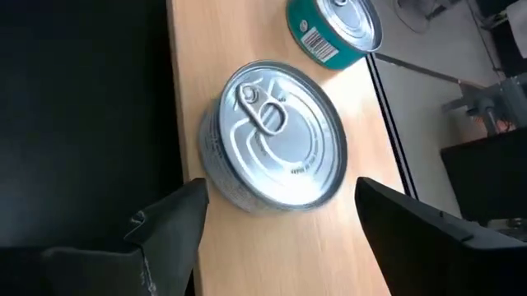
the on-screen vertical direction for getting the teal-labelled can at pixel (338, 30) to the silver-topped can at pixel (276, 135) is down
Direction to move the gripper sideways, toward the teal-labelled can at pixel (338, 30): right.
